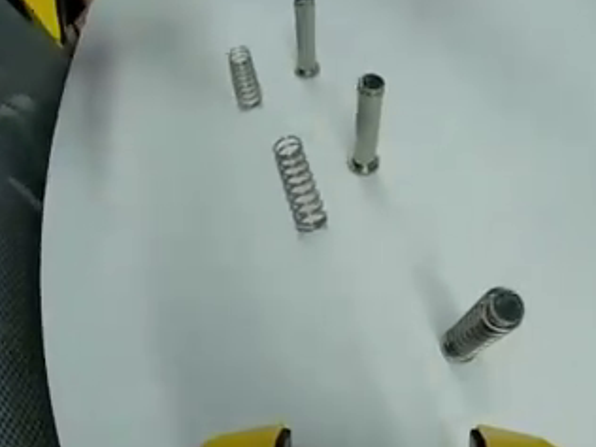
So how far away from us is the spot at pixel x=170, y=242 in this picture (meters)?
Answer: 0.199
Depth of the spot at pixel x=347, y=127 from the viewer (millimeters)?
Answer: 226
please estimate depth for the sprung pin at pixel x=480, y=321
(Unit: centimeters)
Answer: 12.2
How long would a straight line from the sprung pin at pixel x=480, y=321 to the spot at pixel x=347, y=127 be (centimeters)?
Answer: 14.1
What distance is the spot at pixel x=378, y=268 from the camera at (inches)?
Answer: 7.1
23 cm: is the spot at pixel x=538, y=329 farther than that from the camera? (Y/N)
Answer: N
